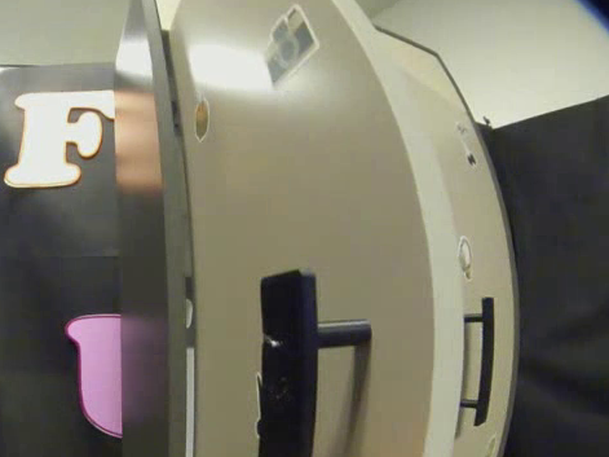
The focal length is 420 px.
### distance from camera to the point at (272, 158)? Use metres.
0.226 meters

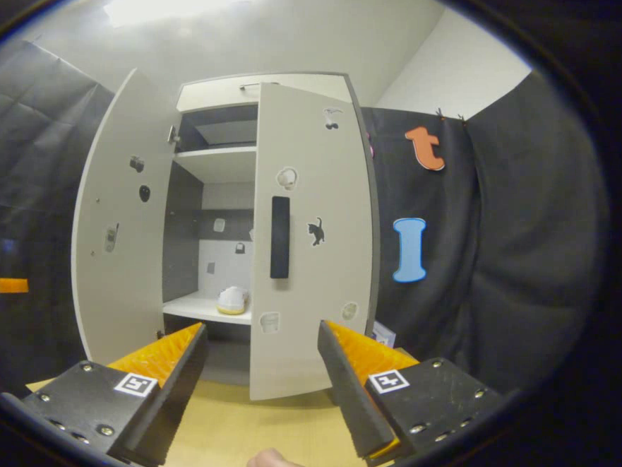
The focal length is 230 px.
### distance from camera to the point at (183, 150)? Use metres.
0.540 meters

